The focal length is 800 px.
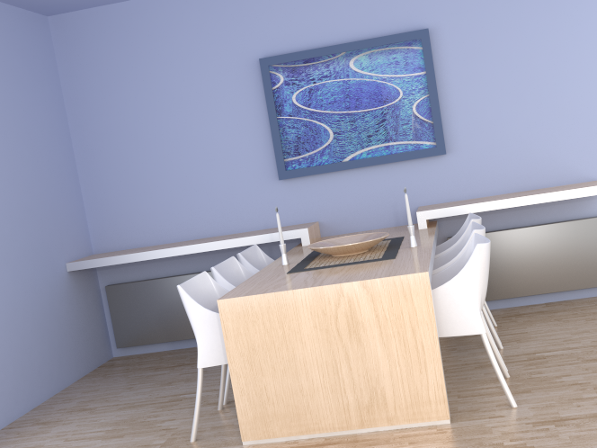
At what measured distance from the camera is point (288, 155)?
5955 mm

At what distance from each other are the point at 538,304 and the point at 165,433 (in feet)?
9.65

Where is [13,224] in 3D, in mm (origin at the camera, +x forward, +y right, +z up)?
(5351, -1868, -5)

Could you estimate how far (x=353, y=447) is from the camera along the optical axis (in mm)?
3546

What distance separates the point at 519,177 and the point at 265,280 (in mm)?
2431

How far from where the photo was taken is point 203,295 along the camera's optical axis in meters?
4.34

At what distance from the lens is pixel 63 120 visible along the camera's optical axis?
6.25 meters

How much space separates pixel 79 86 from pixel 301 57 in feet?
5.79

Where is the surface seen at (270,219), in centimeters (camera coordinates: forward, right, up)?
(610, -21, 3)

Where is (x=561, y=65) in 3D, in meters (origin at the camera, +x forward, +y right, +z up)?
(5.59, 1.87, 1.13)

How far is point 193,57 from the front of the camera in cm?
608

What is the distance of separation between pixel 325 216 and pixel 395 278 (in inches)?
96.1

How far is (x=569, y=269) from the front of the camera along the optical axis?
18.5 feet

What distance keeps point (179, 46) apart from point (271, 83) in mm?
776

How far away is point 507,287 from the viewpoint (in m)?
5.74

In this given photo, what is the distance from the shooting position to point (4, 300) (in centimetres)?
513

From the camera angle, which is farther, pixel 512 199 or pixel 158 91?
pixel 158 91

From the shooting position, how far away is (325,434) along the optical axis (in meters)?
3.75

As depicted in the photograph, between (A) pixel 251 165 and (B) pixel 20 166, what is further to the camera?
(A) pixel 251 165

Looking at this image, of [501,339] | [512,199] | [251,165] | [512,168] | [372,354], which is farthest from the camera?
[251,165]

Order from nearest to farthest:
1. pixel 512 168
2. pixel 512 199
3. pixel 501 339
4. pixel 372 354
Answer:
pixel 372 354, pixel 501 339, pixel 512 199, pixel 512 168

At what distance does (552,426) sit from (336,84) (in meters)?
3.21

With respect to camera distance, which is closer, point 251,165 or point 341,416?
point 341,416
